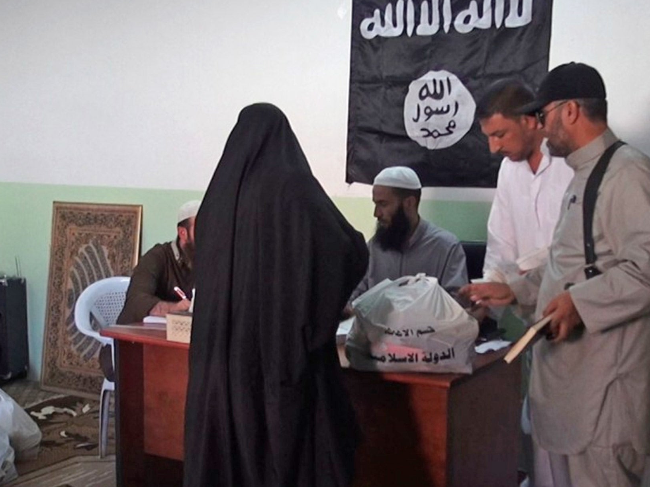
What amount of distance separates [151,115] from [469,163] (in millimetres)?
1923

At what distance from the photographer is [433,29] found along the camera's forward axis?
3783 mm

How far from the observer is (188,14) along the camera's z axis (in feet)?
14.6

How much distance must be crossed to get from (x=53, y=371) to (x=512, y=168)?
3.16 metres

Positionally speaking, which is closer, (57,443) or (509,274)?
(509,274)

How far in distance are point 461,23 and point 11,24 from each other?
2935mm

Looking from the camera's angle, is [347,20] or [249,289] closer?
[249,289]

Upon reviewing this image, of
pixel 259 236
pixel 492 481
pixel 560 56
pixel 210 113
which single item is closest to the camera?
pixel 259 236

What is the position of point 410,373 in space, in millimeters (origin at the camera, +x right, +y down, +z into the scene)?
(245, 372, 2338)

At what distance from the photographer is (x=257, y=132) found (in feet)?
7.30

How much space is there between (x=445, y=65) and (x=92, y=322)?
6.99ft

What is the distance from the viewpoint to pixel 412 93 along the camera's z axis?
3.86 metres

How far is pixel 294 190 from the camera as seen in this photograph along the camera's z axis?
83.8 inches

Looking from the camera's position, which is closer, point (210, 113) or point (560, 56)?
point (560, 56)

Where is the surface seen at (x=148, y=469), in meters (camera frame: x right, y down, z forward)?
(-0.69, 0.89, 3.17)

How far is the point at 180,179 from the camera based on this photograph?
457cm

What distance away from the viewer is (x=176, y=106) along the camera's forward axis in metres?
4.55

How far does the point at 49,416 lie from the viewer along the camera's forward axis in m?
4.40

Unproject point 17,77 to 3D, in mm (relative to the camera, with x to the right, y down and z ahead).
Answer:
(-1939, -1050, 5050)

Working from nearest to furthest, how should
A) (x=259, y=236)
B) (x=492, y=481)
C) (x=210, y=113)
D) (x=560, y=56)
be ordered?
(x=259, y=236)
(x=492, y=481)
(x=560, y=56)
(x=210, y=113)

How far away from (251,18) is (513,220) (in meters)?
1.87

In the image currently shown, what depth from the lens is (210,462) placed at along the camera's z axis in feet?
7.23

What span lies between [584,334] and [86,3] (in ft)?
12.3
